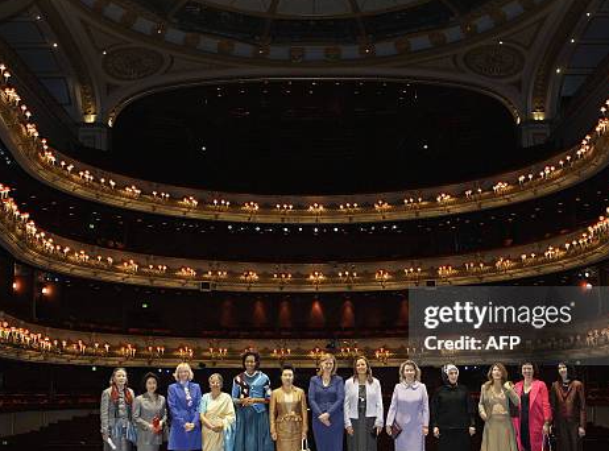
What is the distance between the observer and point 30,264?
33.4 metres

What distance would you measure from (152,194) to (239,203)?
175 inches

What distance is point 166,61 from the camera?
41.3 metres

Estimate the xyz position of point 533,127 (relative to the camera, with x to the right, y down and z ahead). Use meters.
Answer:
(11.11, -4.77, 41.18)

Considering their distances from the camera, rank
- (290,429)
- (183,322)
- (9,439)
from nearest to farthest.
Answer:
(290,429)
(9,439)
(183,322)

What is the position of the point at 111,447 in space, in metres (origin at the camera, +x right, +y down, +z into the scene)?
(-2.79, 3.21, 12.46)

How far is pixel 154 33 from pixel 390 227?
47.6 ft

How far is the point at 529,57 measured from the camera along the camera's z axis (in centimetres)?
3961

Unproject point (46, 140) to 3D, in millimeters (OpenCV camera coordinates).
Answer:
(-10650, -3517, 35797)

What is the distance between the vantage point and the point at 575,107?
37460mm

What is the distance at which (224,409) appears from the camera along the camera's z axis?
41.4ft

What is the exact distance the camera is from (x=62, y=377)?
118 feet

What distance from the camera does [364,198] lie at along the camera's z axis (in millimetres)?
42856

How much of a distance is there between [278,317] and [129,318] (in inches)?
279

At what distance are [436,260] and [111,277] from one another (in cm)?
1497

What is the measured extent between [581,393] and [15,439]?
60.3 feet

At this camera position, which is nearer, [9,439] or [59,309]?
[9,439]

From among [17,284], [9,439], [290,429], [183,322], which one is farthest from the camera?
[183,322]

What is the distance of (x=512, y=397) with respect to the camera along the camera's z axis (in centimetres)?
1280

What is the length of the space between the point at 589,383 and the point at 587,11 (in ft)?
49.0

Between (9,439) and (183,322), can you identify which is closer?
(9,439)

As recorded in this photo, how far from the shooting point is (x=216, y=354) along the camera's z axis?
39076mm

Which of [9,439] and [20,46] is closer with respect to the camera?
[9,439]
